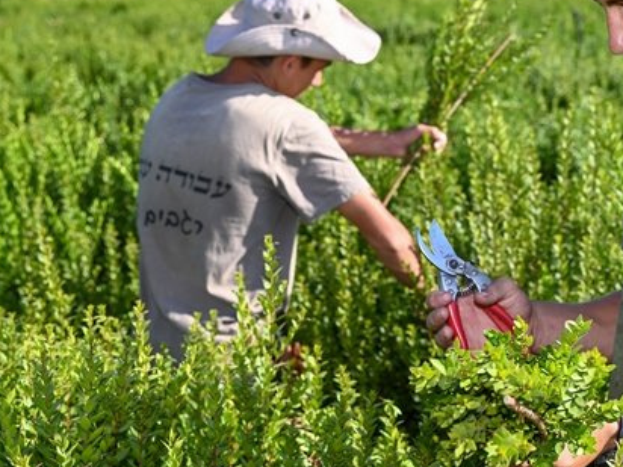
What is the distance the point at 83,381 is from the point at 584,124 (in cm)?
515

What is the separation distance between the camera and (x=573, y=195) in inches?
157

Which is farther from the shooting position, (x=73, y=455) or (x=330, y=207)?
(x=330, y=207)

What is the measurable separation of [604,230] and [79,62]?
8.70 m

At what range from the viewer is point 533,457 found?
1.41 meters

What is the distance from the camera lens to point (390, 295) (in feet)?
13.6

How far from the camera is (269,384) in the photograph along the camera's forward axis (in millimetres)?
2106

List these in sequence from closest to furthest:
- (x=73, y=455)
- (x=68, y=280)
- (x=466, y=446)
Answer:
(x=466, y=446)
(x=73, y=455)
(x=68, y=280)

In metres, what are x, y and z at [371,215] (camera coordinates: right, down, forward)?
(0.18, -0.05, 3.13)

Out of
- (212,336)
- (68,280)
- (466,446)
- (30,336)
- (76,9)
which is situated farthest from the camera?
(76,9)

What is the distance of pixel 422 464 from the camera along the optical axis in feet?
6.75

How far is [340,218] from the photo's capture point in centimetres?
430

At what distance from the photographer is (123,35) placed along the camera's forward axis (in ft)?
46.4

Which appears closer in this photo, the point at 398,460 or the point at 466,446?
the point at 466,446

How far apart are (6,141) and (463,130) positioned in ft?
8.59

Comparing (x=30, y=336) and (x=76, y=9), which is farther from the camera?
(x=76, y=9)

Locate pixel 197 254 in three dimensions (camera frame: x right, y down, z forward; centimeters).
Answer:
(-34, 6, 323)

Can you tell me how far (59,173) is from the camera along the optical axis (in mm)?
5717

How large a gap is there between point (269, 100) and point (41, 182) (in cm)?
269

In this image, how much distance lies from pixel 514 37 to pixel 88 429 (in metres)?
2.49

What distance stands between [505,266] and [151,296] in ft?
3.98

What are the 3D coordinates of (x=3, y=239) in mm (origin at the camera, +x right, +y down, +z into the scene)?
(-1435, 25, 5078)

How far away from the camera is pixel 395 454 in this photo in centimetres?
209
